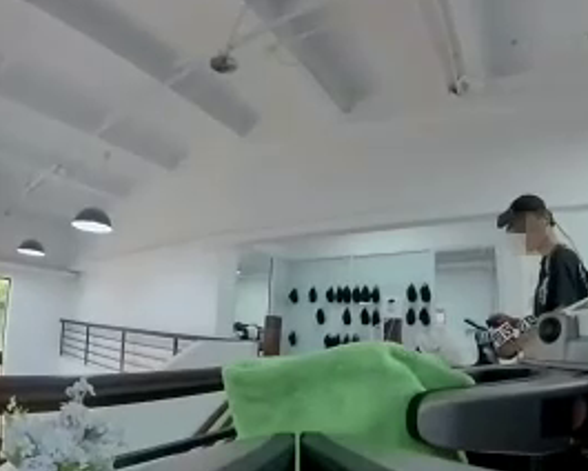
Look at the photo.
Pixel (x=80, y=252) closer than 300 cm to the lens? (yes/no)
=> no
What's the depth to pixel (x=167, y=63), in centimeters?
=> Maybe 314.7 cm.
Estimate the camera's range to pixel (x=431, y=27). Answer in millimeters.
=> Approximately 2376 mm.
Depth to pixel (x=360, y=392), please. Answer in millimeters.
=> Estimated at 139 mm.
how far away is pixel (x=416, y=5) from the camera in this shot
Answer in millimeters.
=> Depth: 2314 mm.
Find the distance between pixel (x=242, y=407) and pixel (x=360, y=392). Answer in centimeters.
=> The distance is about 5.4 cm.
